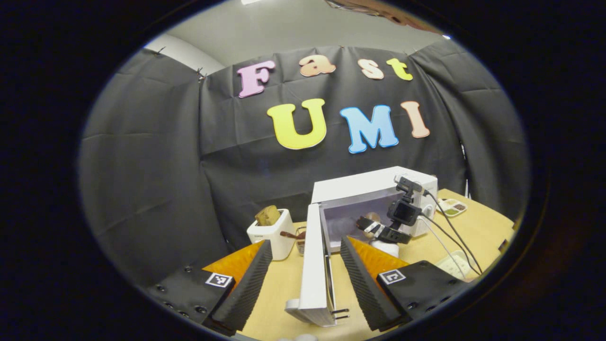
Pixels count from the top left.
the point at x=290, y=174 depth from viewpoint ... 85.9 cm
distance the point at x=215, y=218 to the point at x=248, y=121 ... 71.8 cm
depth reading for the point at x=239, y=82 ... 86.9 cm
estimated depth of the point at x=221, y=137 ... 83.9 cm
